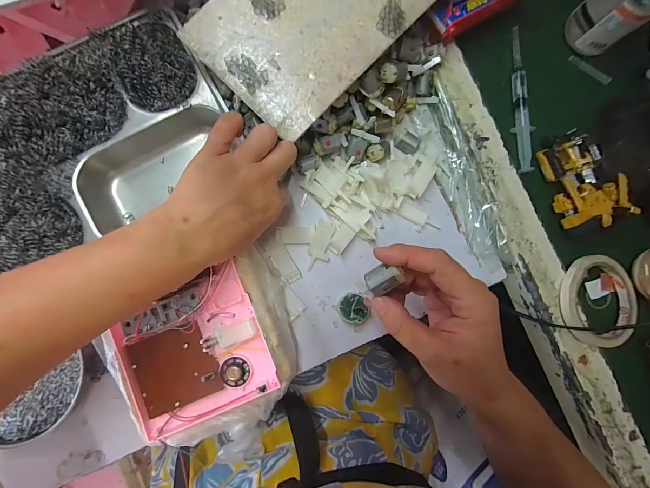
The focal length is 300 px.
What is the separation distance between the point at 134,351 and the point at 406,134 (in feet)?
1.172

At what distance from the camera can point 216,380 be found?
0.293 m

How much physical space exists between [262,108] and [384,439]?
399 millimetres

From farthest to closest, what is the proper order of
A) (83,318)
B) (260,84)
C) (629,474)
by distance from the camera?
1. (629,474)
2. (260,84)
3. (83,318)

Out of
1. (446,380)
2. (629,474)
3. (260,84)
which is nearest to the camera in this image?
(446,380)

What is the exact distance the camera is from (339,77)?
0.278 meters

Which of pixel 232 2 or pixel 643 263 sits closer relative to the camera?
pixel 232 2

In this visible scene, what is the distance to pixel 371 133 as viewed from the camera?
1.074 ft

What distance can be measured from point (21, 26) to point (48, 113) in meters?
0.124

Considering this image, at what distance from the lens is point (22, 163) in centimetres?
27.9

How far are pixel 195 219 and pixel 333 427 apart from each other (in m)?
0.289

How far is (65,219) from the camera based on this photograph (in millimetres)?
288

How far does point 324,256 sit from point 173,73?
243mm

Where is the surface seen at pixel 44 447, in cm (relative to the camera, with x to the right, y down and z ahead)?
(-28.9, 20.9, 31.3)

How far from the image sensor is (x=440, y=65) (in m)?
0.347

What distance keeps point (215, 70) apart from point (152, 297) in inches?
8.18

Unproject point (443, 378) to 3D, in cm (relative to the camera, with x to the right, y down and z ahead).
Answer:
(8.6, 9.7, 22.0)

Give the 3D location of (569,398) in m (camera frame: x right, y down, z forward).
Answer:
(0.284, 0.180, 0.354)

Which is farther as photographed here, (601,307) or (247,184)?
(601,307)

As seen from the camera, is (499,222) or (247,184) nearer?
(247,184)

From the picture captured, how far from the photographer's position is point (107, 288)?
7.79 inches

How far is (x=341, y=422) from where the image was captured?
366mm

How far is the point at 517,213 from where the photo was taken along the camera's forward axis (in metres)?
0.343
